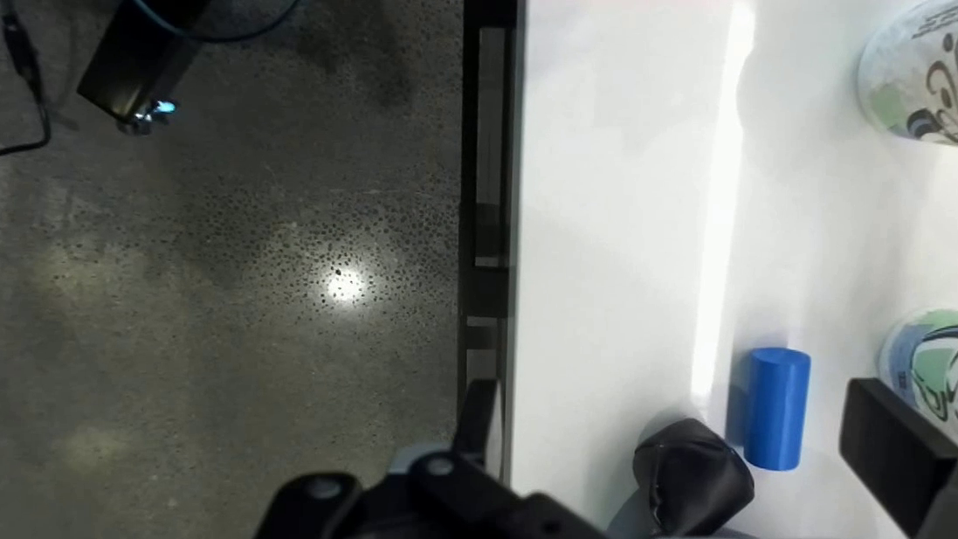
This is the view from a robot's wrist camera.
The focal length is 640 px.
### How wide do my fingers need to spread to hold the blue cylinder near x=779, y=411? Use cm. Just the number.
3.1

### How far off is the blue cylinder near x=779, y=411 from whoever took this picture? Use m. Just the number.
0.349

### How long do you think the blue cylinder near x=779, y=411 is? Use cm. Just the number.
6.9

